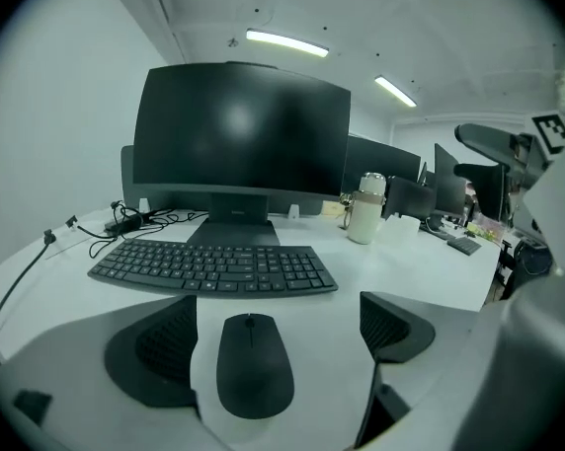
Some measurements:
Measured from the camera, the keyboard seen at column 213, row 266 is 9 inches away.
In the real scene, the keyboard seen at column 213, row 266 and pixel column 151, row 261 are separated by 4 inches, point to point.
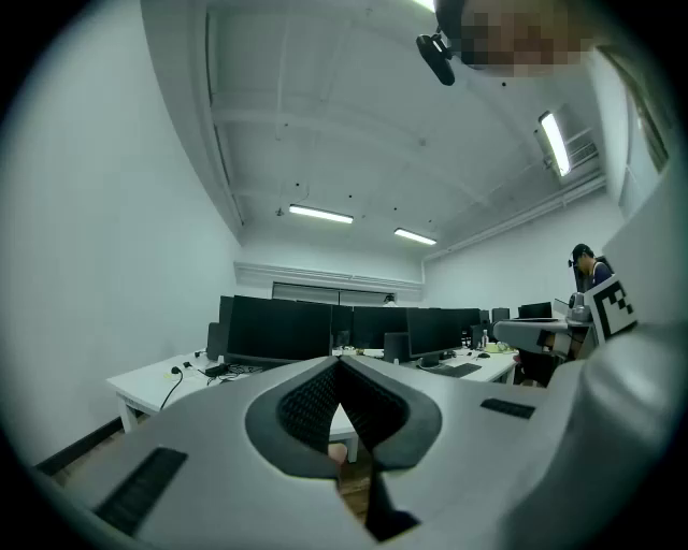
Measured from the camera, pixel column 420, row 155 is 81 inches away.
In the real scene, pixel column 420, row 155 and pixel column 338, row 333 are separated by 109 inches, point to point.
